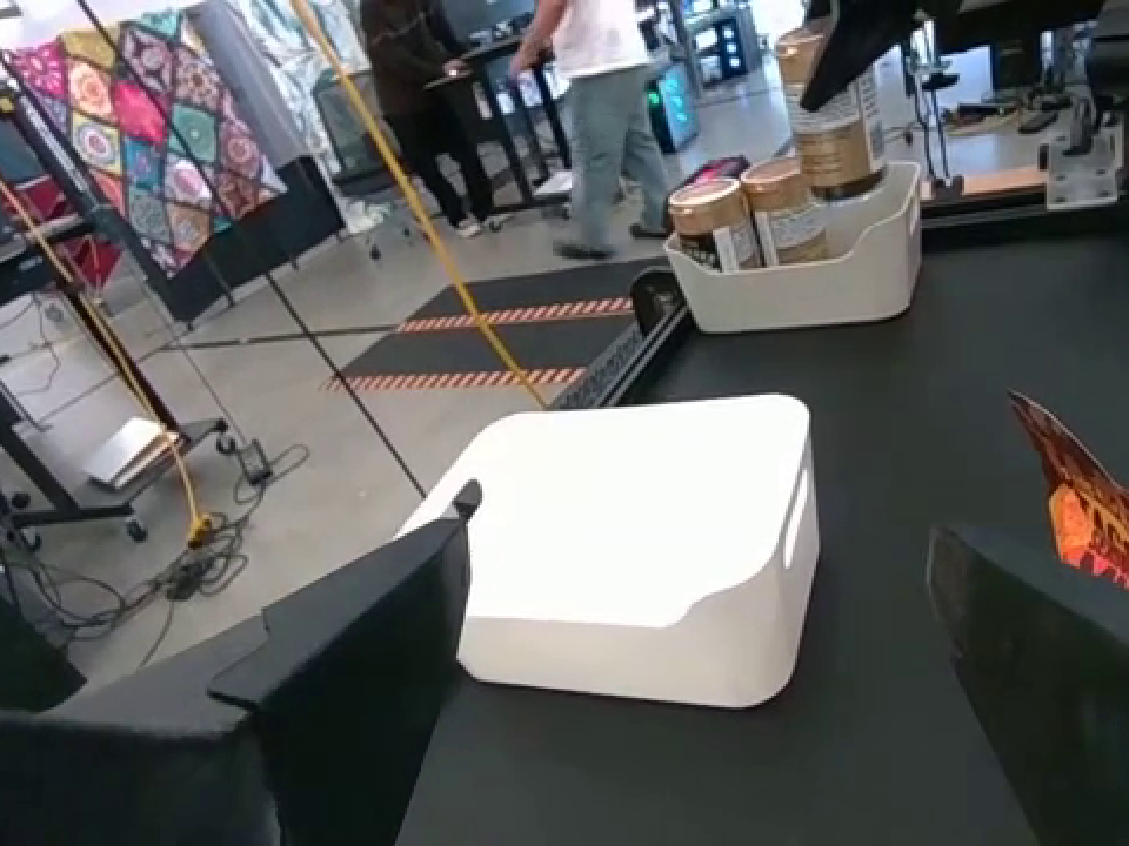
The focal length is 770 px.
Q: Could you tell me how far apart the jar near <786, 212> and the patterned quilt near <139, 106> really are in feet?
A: Approximately 16.4 ft
